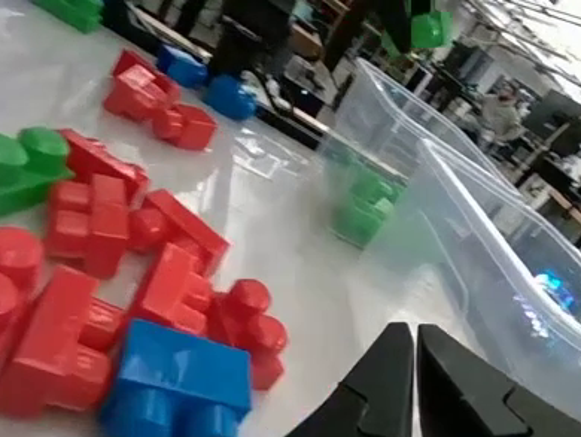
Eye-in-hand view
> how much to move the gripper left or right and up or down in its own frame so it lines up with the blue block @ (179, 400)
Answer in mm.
It's 92 mm left and 75 mm down.
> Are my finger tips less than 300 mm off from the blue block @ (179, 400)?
Yes.
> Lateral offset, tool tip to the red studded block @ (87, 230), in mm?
My estimate is 165 mm left.
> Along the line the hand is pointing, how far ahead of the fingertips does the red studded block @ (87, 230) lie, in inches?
It's 6.5 in.
